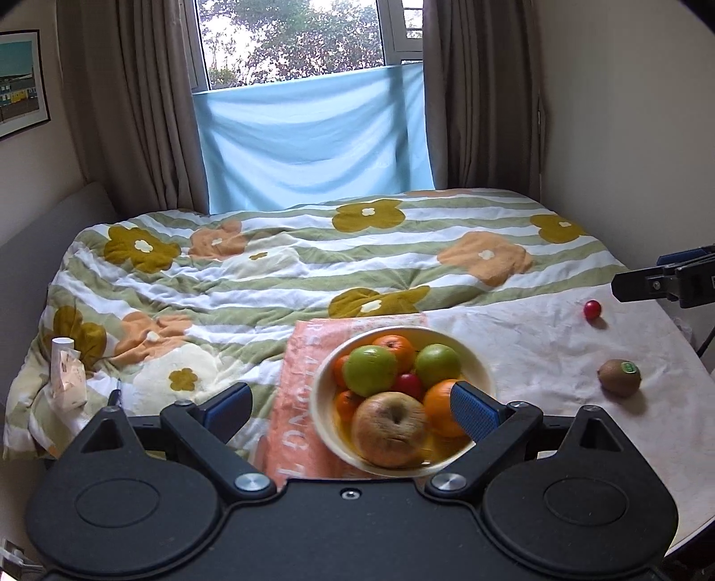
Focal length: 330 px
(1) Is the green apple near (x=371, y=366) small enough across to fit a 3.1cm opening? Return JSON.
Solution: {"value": false}
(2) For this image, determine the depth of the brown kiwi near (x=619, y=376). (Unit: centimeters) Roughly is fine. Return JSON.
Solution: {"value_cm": 30}
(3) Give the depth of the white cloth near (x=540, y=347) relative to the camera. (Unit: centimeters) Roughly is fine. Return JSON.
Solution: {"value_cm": 39}
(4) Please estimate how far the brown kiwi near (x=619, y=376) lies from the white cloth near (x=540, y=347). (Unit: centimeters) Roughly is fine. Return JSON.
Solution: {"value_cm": 12}
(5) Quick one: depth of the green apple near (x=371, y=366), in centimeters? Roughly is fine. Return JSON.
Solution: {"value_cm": 32}
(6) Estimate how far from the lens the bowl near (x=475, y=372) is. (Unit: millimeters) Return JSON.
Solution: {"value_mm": 356}
